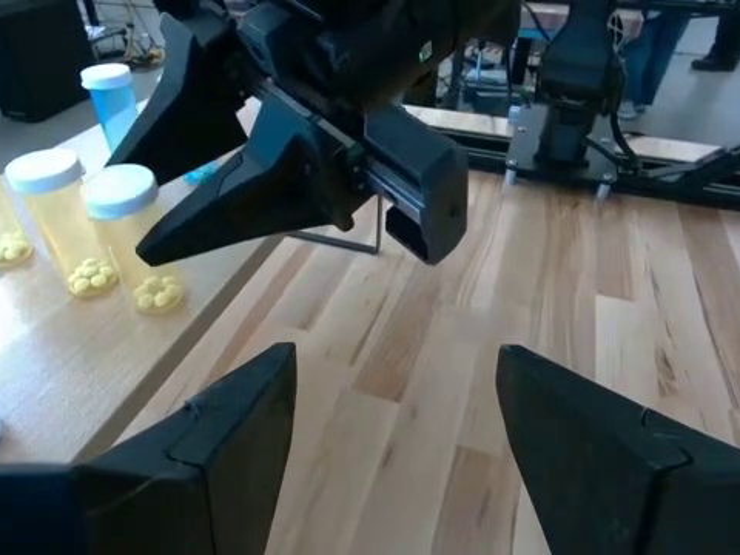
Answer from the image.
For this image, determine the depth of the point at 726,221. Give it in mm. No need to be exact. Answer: Somewhere near 547 millimeters.
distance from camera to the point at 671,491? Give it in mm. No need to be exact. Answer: Roughly 57 millimeters from the viewpoint.
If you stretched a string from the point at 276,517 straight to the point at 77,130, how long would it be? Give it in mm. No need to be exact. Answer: Somewhere around 2999 millimeters.
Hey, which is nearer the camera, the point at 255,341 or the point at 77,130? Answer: The point at 255,341 is in front.
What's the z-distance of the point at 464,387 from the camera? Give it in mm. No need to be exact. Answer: Maybe 367 millimeters.
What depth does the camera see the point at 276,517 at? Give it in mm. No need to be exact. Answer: The depth is 291 millimeters.
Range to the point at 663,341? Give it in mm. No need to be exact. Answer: Looks like 406 millimeters.
